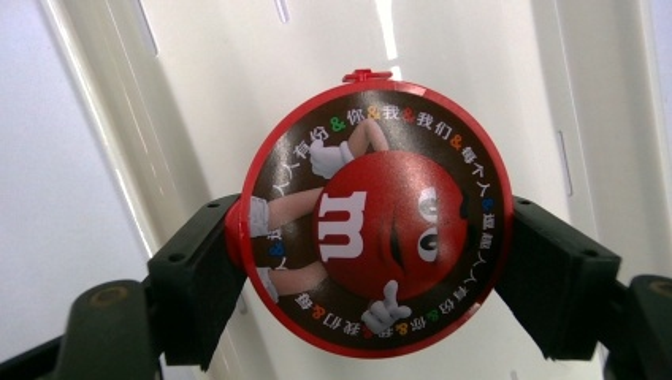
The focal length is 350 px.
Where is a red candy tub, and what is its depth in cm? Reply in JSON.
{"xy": [368, 214], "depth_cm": 6.6}
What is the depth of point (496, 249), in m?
0.072
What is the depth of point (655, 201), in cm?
14.9
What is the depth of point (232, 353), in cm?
15.3
